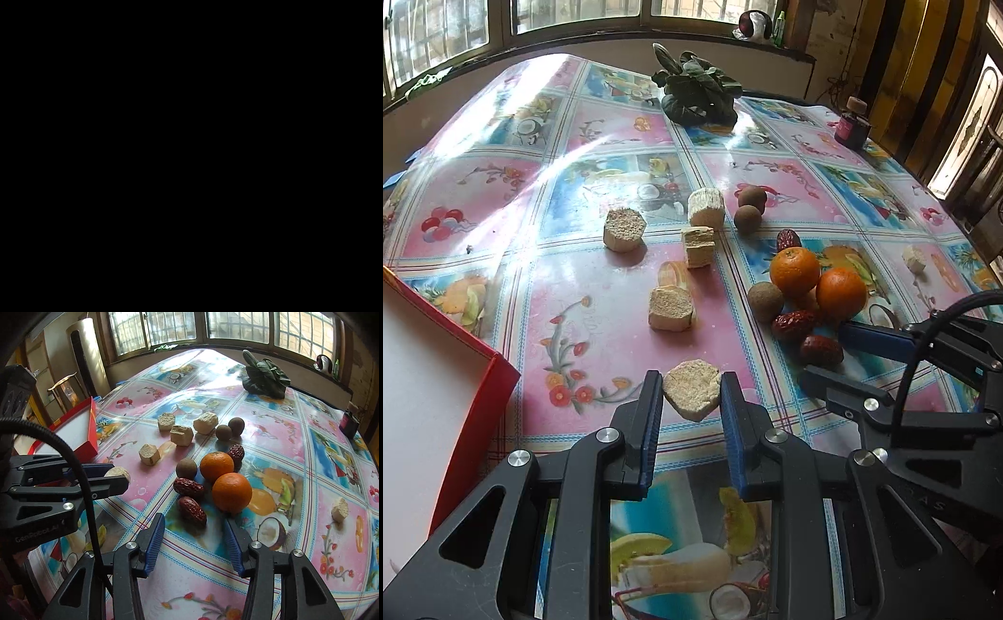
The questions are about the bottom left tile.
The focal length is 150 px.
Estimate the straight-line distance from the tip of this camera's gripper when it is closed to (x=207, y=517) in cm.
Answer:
1.5

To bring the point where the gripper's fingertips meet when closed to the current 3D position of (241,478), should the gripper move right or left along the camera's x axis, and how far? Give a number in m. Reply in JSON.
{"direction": "right", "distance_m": 0.039}

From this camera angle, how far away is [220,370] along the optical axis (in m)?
0.356

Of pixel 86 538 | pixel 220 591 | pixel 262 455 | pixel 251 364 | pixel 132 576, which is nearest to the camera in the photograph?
pixel 132 576

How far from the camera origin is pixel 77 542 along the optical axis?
0.383 feet

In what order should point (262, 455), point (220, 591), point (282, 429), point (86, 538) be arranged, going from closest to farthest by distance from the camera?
point (220, 591) < point (86, 538) < point (262, 455) < point (282, 429)

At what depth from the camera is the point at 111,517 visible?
136 mm

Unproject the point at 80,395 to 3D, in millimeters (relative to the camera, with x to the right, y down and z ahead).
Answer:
(-1303, -1002, 1133)

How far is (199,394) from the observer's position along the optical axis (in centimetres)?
29.9

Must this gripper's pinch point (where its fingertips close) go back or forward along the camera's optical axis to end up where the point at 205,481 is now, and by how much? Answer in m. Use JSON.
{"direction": "forward", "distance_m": 0.024}

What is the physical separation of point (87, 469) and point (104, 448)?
0.351 ft

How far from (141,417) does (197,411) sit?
0.364ft

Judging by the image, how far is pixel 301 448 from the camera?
0.561ft

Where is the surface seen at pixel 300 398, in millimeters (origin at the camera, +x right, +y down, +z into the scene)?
(342, -257, 304)

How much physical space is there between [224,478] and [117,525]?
0.367ft

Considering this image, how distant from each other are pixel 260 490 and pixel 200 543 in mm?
82

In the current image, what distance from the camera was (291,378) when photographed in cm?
68.5

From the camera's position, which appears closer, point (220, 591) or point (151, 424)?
point (220, 591)

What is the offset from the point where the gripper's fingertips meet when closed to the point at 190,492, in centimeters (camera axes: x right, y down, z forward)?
(-0.2, -2.6, 0.2)

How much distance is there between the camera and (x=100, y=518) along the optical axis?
135 millimetres

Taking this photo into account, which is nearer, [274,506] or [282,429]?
[274,506]

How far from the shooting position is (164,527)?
12.1 cm

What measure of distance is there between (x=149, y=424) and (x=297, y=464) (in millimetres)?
239

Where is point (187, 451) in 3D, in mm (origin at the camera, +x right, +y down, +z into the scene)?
(-4, -36, 181)

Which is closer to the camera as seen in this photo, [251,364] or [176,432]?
[176,432]

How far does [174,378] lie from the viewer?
325 millimetres

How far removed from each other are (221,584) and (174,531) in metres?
0.063
